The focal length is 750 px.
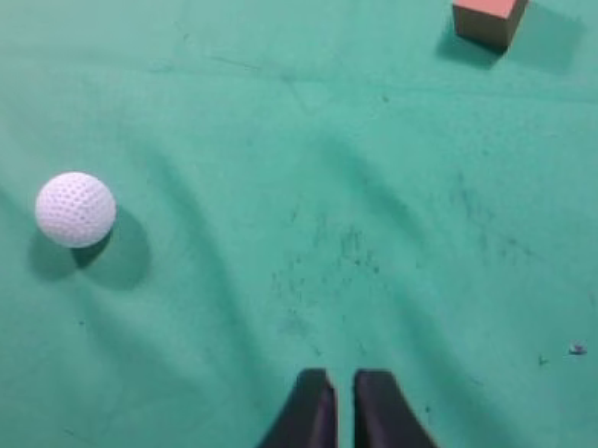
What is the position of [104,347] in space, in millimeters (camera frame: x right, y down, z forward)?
(-102, 65, 405)

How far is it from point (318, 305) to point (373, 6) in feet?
0.556

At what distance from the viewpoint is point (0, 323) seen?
1.398 ft

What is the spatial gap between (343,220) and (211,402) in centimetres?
11.2

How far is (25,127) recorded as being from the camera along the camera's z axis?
0.462 meters

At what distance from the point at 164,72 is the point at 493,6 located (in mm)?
192

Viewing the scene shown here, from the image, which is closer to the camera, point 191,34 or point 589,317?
point 589,317

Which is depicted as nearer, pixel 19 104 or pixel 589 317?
pixel 589 317

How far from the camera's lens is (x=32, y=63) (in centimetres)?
47.5

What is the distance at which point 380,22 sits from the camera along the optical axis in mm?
412

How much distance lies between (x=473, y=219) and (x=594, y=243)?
5.7 centimetres

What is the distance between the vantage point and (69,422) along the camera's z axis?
39.7cm

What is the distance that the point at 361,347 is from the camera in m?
0.364

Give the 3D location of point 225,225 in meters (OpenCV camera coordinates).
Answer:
(-0.039, 0.001, 0.405)

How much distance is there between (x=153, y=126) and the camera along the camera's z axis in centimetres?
43.6

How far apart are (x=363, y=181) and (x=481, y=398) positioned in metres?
0.123

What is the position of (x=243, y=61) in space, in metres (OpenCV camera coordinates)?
(-0.031, -0.093, 0.430)

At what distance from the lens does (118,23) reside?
0.465m

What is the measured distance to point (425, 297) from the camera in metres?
0.361

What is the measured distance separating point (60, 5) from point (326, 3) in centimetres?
17.5
